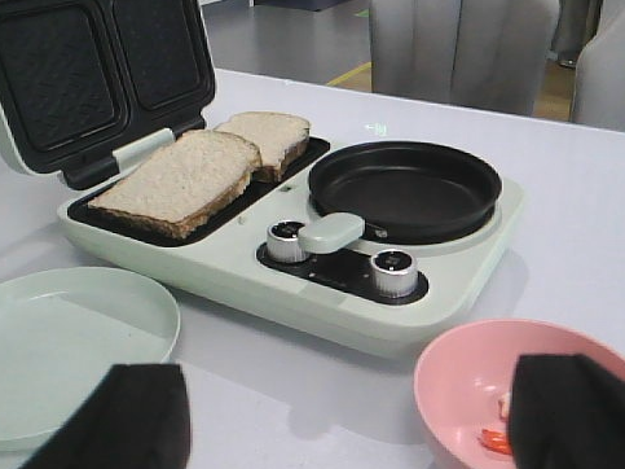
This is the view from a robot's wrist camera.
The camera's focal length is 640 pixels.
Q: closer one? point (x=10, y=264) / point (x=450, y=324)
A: point (x=450, y=324)
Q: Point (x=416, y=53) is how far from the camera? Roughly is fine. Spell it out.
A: one hundred seventy-five centimetres
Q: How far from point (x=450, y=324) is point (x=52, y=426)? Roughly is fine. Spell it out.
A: twenty-six centimetres
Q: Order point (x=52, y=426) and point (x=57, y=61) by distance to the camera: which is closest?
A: point (x=52, y=426)
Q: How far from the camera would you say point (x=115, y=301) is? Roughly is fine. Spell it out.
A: fifty-two centimetres
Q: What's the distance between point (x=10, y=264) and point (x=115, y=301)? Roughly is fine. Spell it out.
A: thirteen centimetres
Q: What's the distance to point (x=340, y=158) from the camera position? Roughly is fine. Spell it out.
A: fifty-nine centimetres
